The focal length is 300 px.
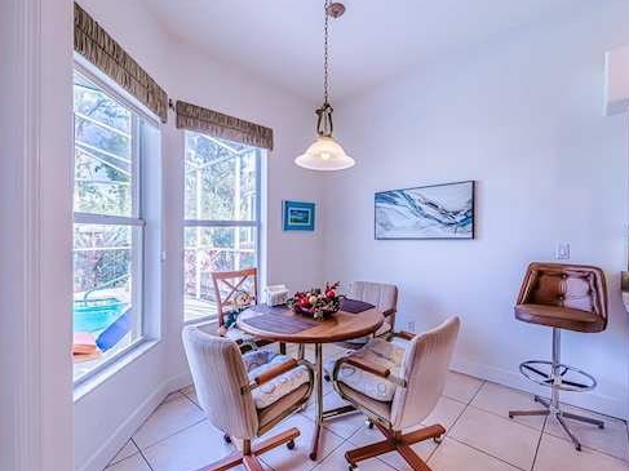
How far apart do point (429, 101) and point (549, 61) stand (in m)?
0.97

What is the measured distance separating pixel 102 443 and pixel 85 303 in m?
0.80

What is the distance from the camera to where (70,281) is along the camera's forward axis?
880 mm

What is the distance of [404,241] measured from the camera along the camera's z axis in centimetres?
317

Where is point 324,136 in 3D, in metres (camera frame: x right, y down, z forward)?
(0.08, -0.71, 2.14)

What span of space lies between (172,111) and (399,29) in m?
2.03

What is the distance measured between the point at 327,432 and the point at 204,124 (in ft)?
8.71

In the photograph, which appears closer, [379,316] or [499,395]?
[379,316]

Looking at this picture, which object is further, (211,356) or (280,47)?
(280,47)

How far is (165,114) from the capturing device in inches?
95.1

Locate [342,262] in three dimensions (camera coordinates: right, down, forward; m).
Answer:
(0.37, 0.34, 3.75)

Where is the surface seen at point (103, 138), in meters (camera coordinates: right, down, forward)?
(-1.37, -0.63, 2.00)

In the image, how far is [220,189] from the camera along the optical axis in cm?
306

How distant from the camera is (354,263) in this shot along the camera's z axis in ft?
11.9

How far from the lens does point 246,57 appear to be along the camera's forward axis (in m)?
2.87

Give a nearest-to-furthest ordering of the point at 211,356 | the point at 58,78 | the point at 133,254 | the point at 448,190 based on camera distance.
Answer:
the point at 58,78 < the point at 211,356 < the point at 133,254 < the point at 448,190

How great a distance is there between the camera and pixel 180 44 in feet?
8.60

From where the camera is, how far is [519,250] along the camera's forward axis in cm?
247

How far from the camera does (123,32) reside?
1956 millimetres

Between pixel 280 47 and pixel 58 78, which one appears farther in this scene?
pixel 280 47

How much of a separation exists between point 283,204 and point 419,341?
2.41 metres

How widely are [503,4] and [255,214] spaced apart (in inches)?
111

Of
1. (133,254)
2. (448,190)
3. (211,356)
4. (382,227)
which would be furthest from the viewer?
(382,227)
